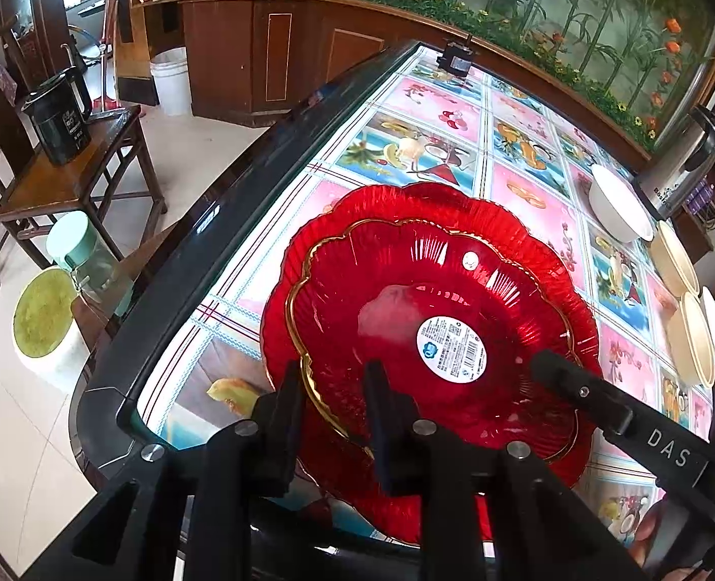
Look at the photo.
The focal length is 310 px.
estimated depth of the surface at 201,52 (millimetres):
1042
sensor-to-surface at 266,120 distance (millimetres):
1389
far object the surface at 283,205 vs the surface at 189,125:
surface at 189,125
estimated depth of the surface at 77,373 (millimetres):
454
closer to viewer the surface at 257,294 vs the surface at 299,433:
surface at 299,433
